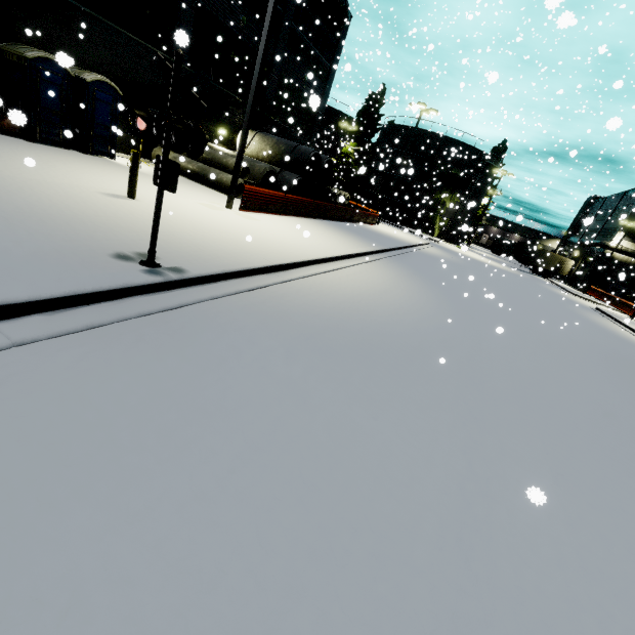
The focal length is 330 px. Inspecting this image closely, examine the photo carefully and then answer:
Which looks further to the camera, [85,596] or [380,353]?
[380,353]

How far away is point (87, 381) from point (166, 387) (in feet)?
2.18

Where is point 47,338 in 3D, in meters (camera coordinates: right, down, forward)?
(-2.72, 0.21, 3.32)

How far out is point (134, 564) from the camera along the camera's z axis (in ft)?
6.27

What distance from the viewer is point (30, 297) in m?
3.39

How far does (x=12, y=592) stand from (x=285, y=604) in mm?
1414

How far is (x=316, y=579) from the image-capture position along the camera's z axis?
2146 millimetres

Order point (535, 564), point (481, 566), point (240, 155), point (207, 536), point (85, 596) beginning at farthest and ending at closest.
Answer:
point (240, 155) > point (535, 564) > point (481, 566) > point (207, 536) > point (85, 596)

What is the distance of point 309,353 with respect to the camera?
483cm

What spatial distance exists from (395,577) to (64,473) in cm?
241

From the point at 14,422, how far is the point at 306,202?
1574cm

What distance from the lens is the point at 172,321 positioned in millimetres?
4425

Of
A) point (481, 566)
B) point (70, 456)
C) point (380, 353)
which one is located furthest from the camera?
point (380, 353)

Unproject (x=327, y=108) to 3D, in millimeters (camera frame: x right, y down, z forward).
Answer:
(1494, -31570, 49546)

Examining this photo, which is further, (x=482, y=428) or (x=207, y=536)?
(x=482, y=428)

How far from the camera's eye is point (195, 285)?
18.0 ft

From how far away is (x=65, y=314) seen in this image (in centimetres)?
367

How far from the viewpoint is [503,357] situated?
7.74 m

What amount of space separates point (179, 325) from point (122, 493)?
2.45m

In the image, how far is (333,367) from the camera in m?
4.72

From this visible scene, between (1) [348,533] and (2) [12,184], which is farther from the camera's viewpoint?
(2) [12,184]

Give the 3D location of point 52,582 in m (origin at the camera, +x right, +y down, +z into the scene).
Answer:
(-1.39, 1.39, 1.72)

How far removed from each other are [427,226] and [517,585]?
48410 millimetres
